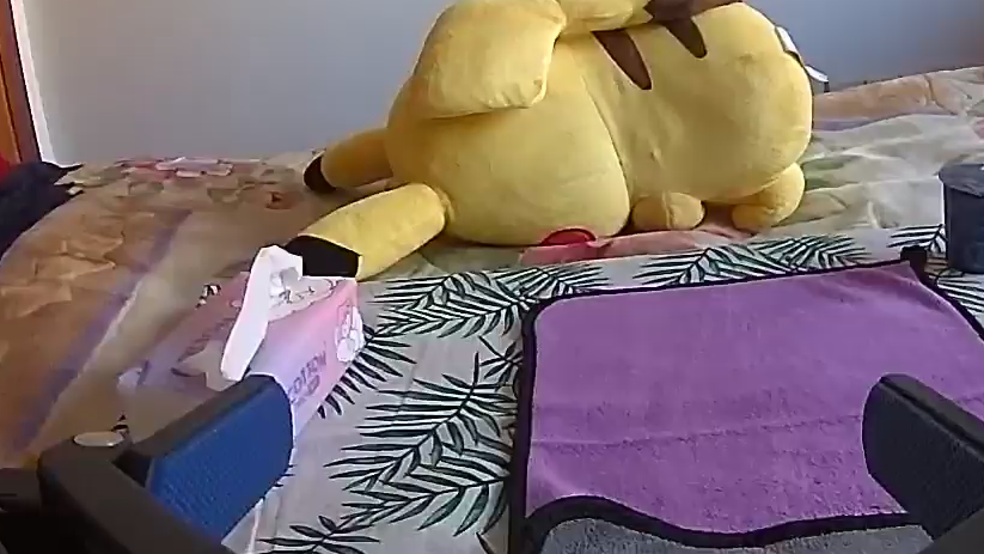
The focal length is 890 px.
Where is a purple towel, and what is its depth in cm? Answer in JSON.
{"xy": [756, 402], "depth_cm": 47.5}
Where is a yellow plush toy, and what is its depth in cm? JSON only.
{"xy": [600, 115], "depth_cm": 78.0}
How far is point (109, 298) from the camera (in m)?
0.66
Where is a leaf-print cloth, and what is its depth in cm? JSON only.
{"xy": [433, 426], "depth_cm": 48.5}
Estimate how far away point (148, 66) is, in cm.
178.1
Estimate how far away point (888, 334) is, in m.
0.53
